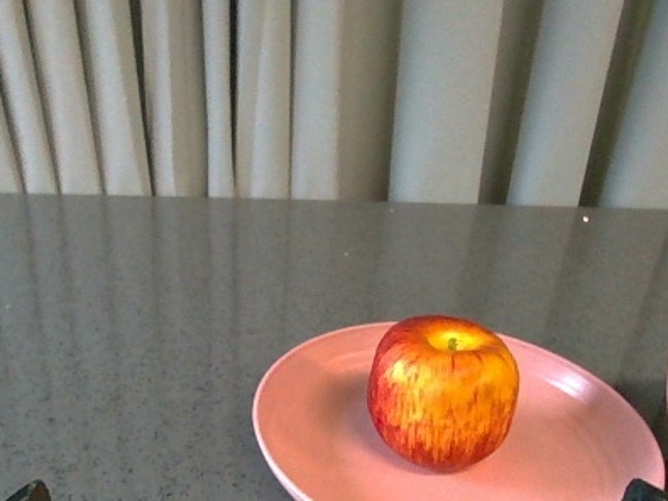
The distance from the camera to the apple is 11.8 inches.
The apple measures 2.7 inches across.
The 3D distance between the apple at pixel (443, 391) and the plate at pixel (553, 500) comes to 3.1 inches.
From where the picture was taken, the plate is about 12.4 inches away.
